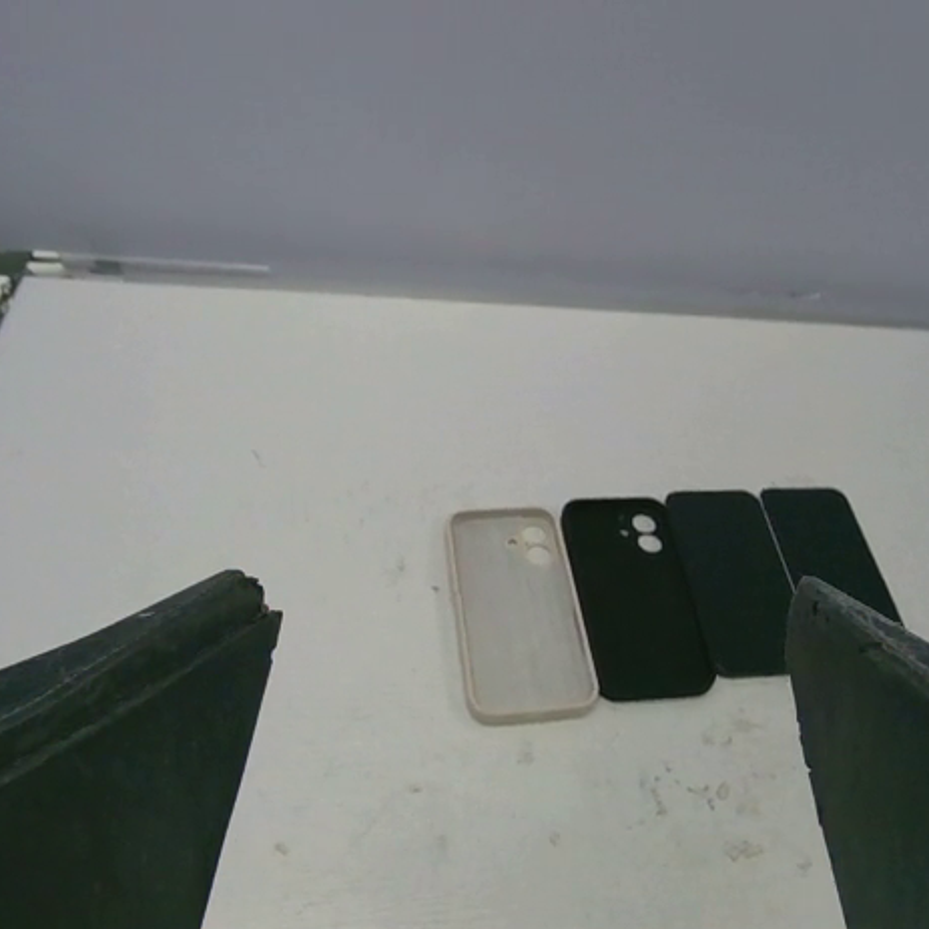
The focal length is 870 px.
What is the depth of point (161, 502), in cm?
55.3
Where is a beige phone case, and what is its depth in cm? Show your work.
Location: (528, 677)
Edge pixels: (458, 622), (577, 606)
Apparent size = √((577 − 458)² + (622 − 606)²) = 120 px
True size ≈ 7.6 cm
Distance = focal length × true size / apparent size = 870 × 7.6 / 120 = 55.1 cm
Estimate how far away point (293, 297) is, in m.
0.714
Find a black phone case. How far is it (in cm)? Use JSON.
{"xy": [629, 580], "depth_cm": 56.6}
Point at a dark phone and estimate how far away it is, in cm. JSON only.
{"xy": [813, 520], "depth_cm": 62.8}
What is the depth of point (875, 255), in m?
0.809
